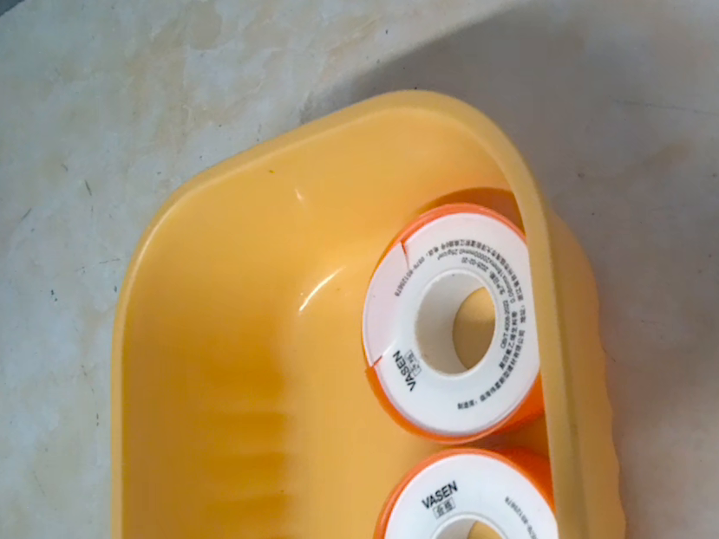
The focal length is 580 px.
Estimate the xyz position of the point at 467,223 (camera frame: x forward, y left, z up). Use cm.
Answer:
(18.8, -3.5, 1.4)

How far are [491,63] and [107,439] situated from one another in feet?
0.871

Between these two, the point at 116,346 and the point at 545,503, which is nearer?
the point at 545,503

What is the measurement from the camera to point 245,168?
19.8 centimetres

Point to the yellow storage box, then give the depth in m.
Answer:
(227, 477), 0.232 m

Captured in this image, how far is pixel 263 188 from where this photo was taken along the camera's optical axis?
0.206 metres

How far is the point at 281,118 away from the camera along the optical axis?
0.983 ft

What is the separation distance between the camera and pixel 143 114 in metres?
0.372

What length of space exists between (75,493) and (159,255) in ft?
0.640

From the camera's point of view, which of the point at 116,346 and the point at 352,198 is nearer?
the point at 352,198

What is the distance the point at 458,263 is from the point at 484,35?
9.2 cm

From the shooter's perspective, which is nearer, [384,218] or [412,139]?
[412,139]

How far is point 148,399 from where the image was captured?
0.744 feet

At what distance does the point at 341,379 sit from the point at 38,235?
257mm

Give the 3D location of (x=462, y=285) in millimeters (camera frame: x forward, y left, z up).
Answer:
(194, -35, -5)

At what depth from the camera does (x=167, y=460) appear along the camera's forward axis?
222 millimetres

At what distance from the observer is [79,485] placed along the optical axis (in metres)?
0.359

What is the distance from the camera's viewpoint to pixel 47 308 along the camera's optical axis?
0.406 m
